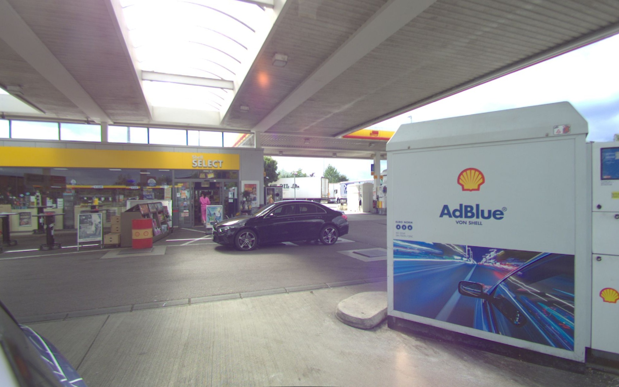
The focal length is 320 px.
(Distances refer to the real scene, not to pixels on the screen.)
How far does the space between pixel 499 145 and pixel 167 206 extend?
14486 mm

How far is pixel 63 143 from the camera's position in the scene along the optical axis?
1415 centimetres

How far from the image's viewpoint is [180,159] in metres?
15.9

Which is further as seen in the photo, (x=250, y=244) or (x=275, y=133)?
(x=275, y=133)

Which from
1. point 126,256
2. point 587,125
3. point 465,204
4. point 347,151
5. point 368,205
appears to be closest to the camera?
point 587,125

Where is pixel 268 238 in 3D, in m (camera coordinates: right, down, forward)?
(-1.11, 1.34, 9.71)

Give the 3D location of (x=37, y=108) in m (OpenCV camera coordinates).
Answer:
(-10.59, -3.21, 12.74)

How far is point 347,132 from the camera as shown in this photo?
1782 cm

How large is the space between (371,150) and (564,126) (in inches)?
911

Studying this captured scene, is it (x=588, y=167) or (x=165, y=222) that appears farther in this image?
(x=165, y=222)

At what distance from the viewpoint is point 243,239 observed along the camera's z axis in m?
9.42

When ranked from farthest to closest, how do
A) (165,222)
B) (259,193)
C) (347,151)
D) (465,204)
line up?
(347,151), (259,193), (165,222), (465,204)

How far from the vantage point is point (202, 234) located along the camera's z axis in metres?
13.6

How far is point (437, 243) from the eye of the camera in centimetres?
1066

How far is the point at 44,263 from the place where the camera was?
26.7 feet

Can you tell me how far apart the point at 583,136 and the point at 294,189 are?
41.3 m

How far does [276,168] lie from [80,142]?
1259 inches

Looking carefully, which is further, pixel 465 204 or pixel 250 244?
pixel 250 244

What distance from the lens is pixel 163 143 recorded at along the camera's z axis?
15.7 m

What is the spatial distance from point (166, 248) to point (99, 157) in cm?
729

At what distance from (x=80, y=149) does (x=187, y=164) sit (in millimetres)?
4519

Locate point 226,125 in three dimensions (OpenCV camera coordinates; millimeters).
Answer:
(-3915, -3271, 16146)

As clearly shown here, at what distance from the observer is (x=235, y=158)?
16.8 metres
